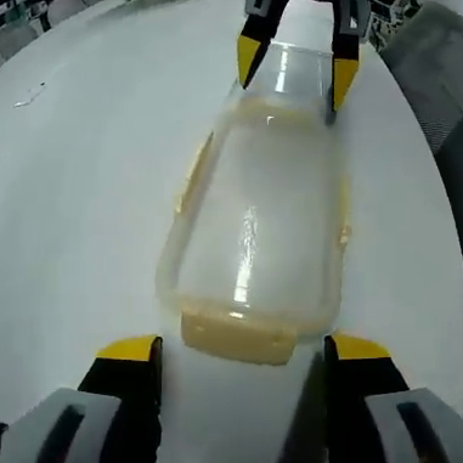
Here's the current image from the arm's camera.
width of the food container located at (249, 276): 11.9 cm
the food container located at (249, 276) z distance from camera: 15.3 cm
